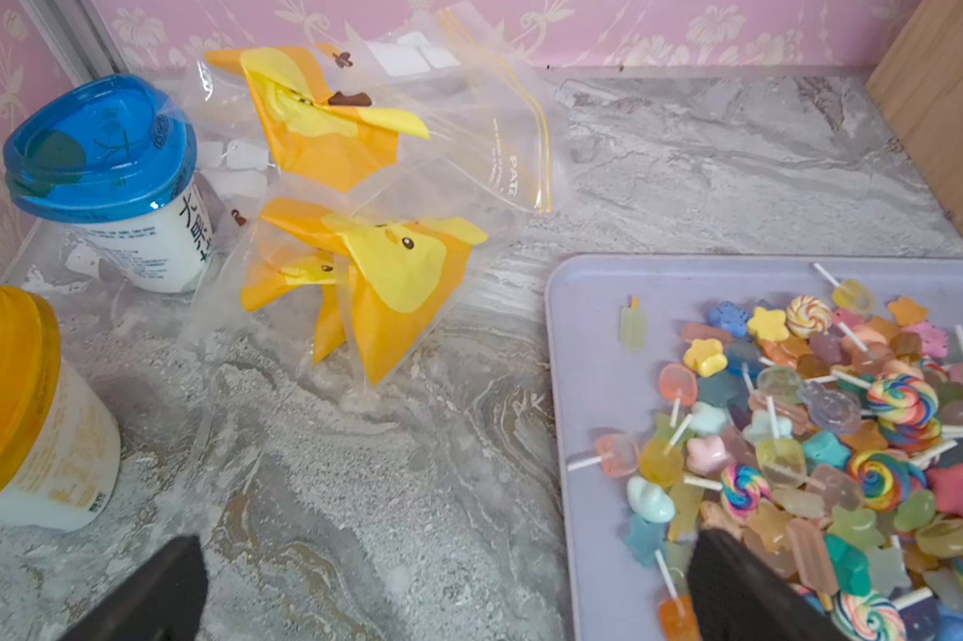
forward TCP travel left to the lavender tray seen at 596,306: 231 millimeters
the lavender tray seen at 596,306 offset from gripper (L/R): right: 97 millimeters
